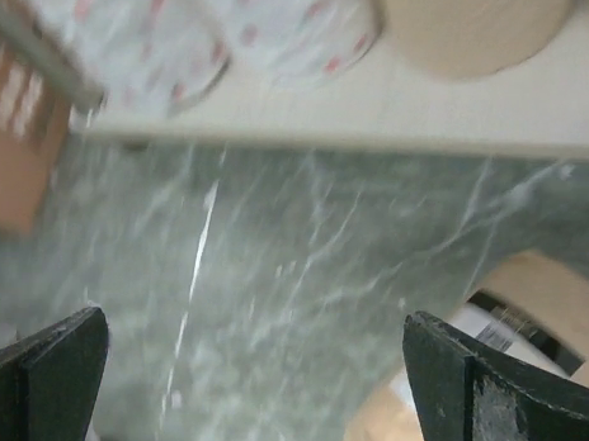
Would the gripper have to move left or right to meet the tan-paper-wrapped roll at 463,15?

right

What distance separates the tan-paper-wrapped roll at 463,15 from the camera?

approx. 26.9 centimetres

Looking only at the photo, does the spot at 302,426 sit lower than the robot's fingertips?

yes

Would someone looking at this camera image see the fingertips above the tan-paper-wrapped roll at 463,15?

no

